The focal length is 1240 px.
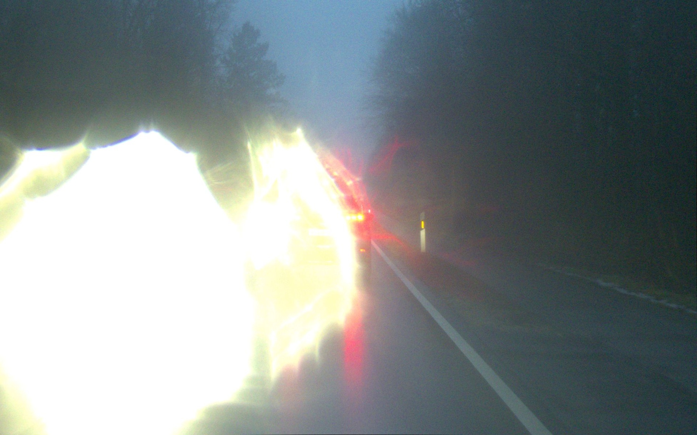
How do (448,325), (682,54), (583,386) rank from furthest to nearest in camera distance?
(682,54) > (448,325) > (583,386)

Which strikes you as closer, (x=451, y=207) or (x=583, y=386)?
(x=583, y=386)

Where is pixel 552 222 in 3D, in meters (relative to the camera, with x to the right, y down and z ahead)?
(8.56, 0.37, 51.57)

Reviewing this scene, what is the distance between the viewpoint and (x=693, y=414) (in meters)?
8.89

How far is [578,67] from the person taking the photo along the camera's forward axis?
1671 inches

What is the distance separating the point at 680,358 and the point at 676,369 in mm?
973

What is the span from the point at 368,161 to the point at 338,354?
3340 millimetres

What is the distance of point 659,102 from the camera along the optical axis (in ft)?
124

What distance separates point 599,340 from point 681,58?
19637mm

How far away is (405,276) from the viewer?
21.5m

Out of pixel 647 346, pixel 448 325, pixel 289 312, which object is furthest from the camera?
pixel 289 312

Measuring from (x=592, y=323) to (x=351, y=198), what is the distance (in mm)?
6891

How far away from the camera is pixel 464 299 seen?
61.3 feet

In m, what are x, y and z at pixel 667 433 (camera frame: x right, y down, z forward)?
(2.11, 1.44, 8.18)

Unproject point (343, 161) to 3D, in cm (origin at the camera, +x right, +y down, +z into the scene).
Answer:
(-5, -88, 2140)

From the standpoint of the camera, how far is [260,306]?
21446 millimetres

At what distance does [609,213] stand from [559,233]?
35.4ft

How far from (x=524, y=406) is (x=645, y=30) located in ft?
88.1

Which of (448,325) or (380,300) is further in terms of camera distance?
(380,300)

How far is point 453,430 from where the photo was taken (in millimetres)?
7932

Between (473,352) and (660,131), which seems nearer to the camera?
(473,352)

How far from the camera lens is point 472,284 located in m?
22.2

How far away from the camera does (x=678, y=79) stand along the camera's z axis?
31.6 meters
